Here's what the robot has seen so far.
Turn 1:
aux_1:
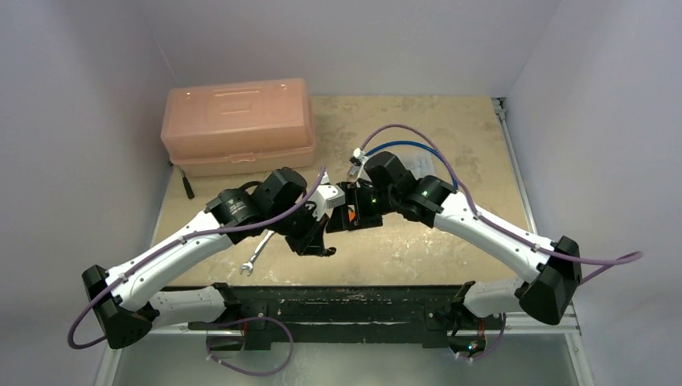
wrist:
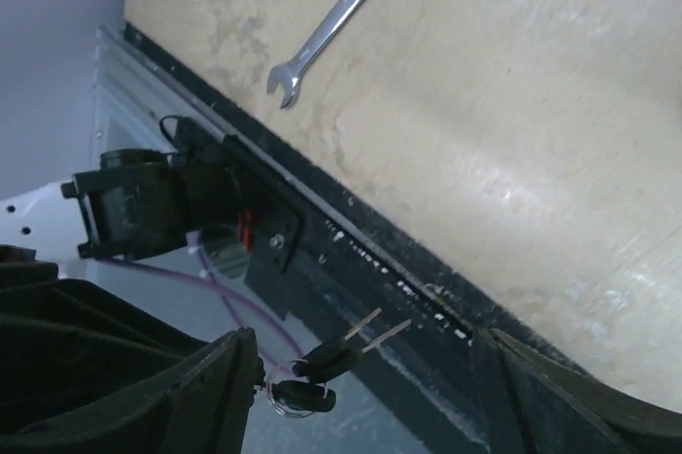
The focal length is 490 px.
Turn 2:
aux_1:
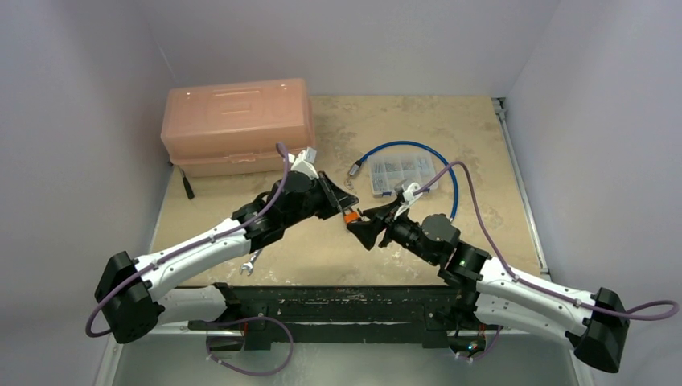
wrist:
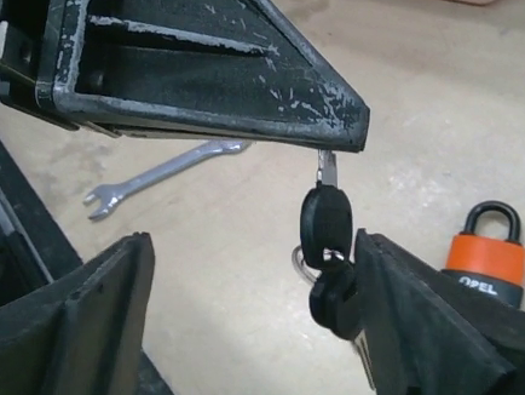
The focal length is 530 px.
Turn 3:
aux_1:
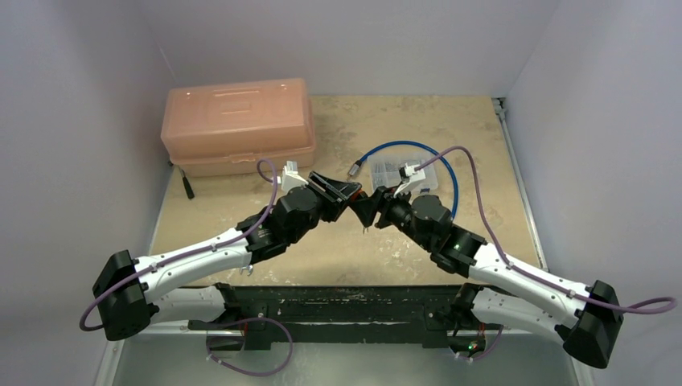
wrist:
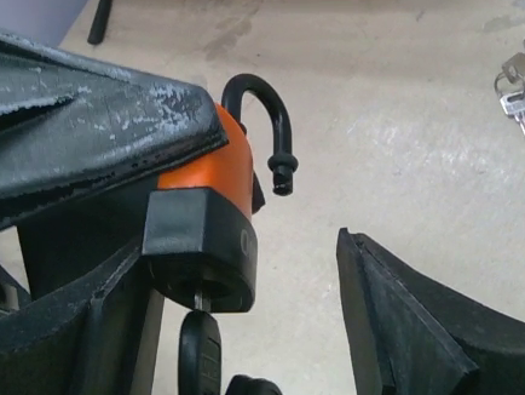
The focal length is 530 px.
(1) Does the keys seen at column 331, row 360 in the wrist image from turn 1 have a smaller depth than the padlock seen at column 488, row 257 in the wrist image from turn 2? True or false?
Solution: true
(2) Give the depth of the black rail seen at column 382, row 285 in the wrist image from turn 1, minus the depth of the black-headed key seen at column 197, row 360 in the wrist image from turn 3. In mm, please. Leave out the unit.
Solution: 284
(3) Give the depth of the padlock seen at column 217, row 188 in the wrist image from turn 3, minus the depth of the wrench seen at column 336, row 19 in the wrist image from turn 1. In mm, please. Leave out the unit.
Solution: -249
